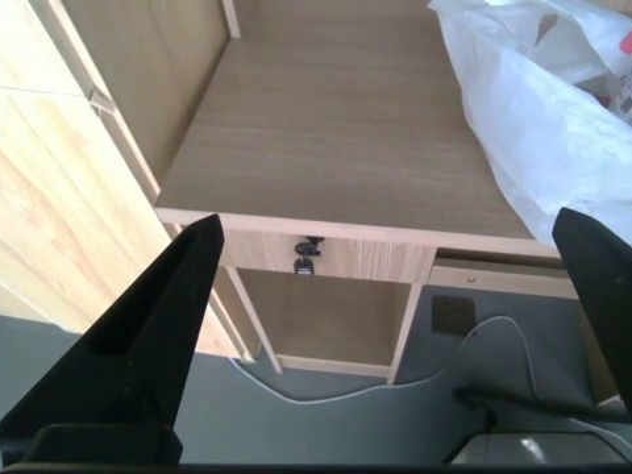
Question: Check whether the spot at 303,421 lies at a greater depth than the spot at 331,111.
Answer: yes

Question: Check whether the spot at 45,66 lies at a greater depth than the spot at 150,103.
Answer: no

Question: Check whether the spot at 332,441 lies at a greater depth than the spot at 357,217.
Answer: yes

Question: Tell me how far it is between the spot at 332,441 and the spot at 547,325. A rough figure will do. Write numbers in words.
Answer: sixty-two centimetres

